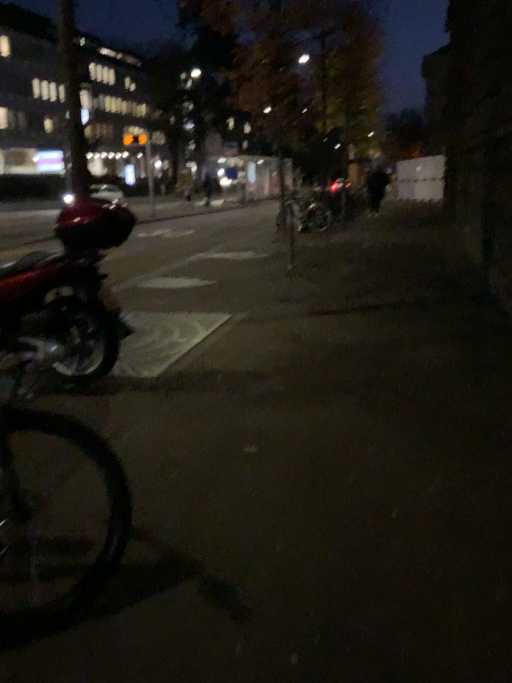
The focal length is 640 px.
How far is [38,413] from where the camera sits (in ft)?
7.44

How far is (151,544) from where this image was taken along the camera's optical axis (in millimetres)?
2380

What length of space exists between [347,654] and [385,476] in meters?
1.10

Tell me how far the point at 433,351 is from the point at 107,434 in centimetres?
252

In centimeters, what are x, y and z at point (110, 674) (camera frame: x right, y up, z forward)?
(-40, -92, 178)

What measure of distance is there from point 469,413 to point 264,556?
1727mm

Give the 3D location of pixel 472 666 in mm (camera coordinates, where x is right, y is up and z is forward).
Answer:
(598, -897, 1781)

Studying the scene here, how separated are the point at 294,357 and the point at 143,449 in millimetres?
1772

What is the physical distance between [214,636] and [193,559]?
407 mm

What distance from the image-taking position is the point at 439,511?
2539mm

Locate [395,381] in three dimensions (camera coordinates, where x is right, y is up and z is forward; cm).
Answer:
(90, -26, 412)

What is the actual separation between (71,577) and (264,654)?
0.68 m

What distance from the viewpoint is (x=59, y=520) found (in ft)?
8.40

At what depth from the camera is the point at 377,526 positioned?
2.46 m

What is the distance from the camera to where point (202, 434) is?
3.40 metres

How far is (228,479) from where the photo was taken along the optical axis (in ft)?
9.47

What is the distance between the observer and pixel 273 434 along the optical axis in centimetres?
336

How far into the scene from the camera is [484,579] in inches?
83.5
